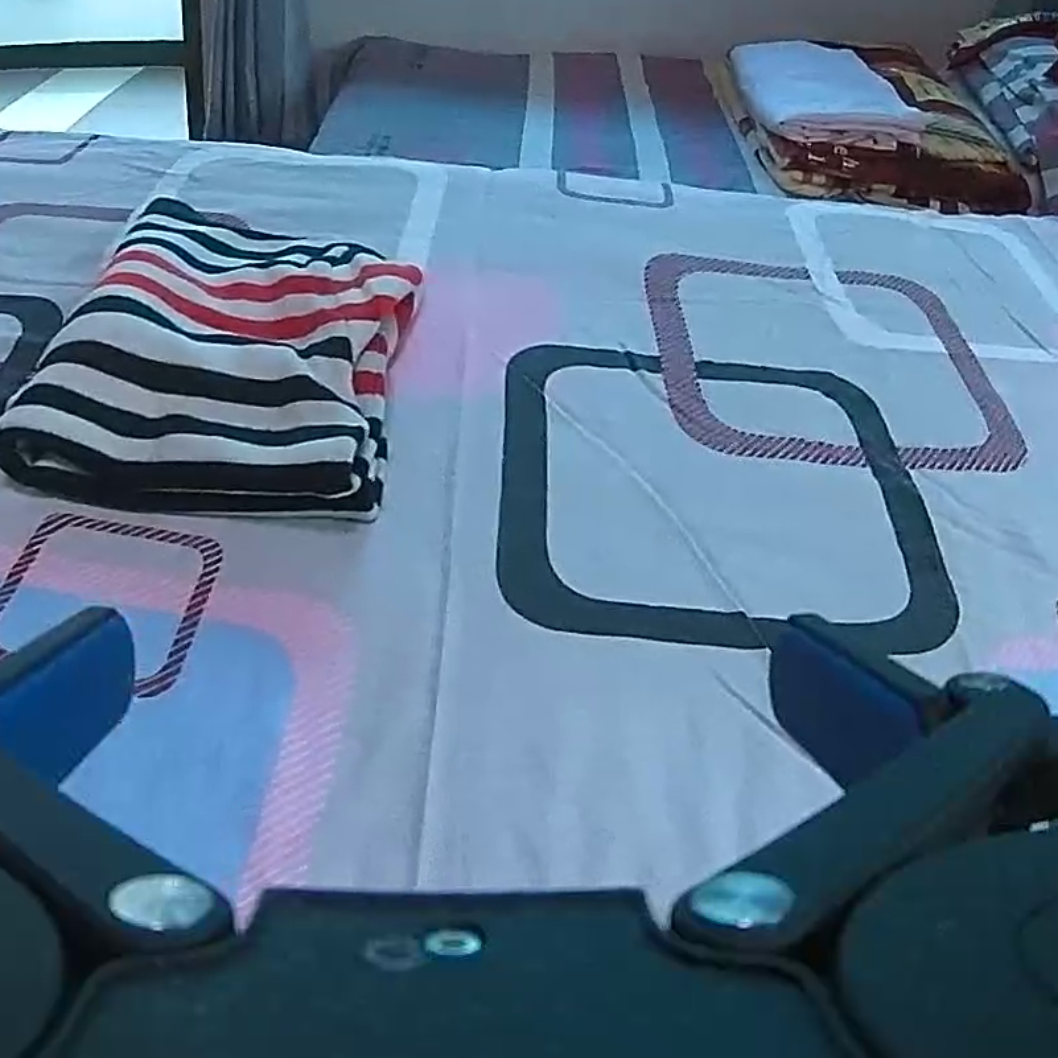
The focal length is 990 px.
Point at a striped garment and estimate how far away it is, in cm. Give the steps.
Location: (219, 370)
Endpoints: (56, 337), (384, 398)
Span in the image = sqrt((384 - 56)**2 + (398 - 337)**2) = 334 px
Actual span ~ 19.6 cm
Distance from the camera = focal length * actual span / span in the image = 990 * 19.6 / 334 = 58.1 cm
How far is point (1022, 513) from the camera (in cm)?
53.0
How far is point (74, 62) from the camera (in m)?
3.528
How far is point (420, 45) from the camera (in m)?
2.141
